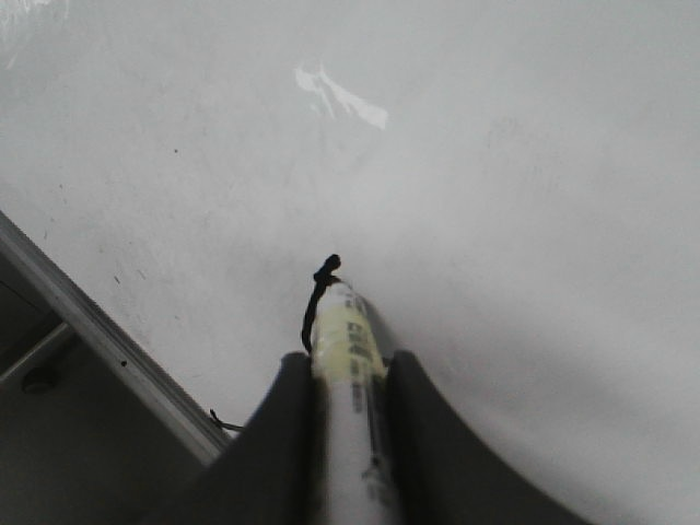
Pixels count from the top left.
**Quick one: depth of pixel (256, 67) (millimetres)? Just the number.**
198

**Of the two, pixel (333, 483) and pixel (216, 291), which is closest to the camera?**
pixel (333, 483)

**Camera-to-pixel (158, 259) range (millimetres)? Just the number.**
240

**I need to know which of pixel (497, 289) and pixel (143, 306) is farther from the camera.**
pixel (143, 306)

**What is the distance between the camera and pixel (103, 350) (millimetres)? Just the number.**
263

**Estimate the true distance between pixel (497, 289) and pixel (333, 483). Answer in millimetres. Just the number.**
101

